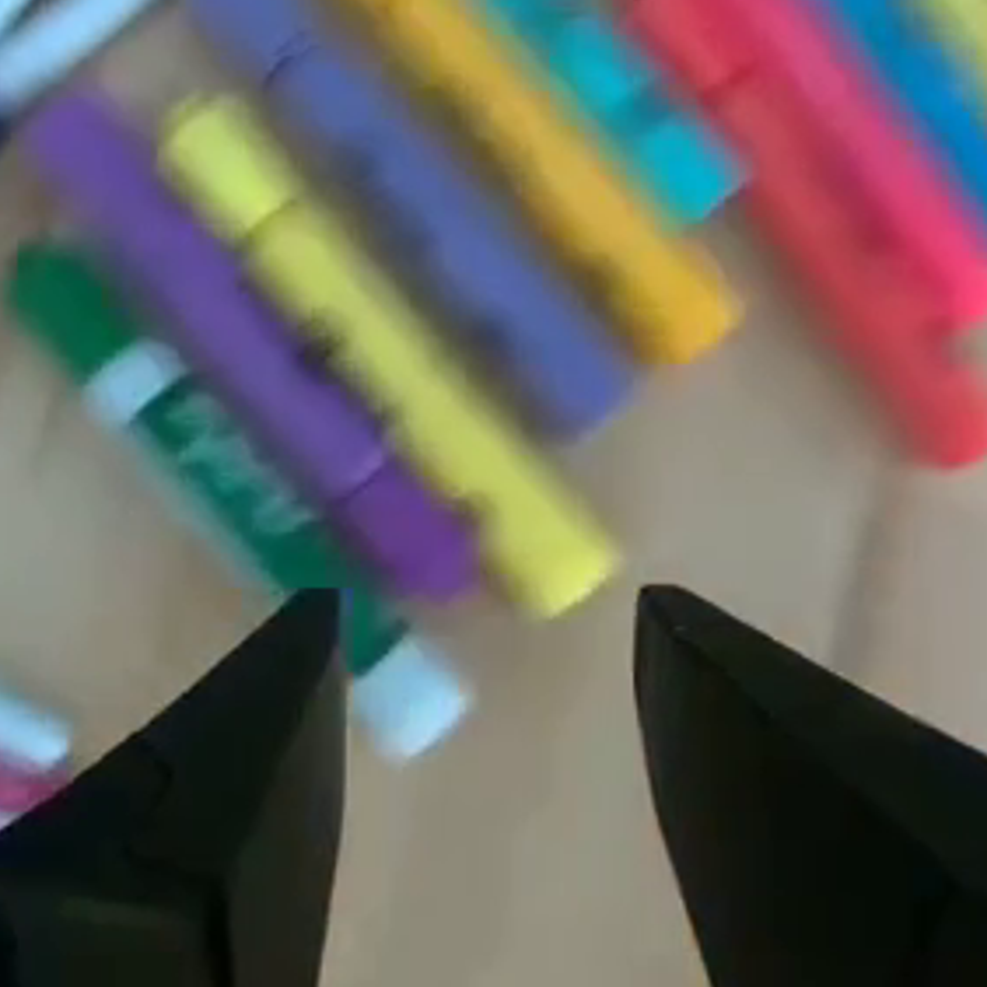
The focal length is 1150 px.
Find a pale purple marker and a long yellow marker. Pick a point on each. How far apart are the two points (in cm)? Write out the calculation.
Pale purple marker: at (313, 425), depth ≈ 21.4 cm
Long yellow marker: at (544, 547), depth ≈ 21.8 cm
Offset in the image plane ≈ 4.9 cm
Depth offset = 21.8 - 21.4 = 0.4 cm
Straight-line distance = sqrt(offset in the image plane^2 + depth offset^2) = sqrt(4.9^2 + 0.4^2) = 4.9 cm
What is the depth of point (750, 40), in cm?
22.9
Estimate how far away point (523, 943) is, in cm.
22.7
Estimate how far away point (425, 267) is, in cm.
23.3
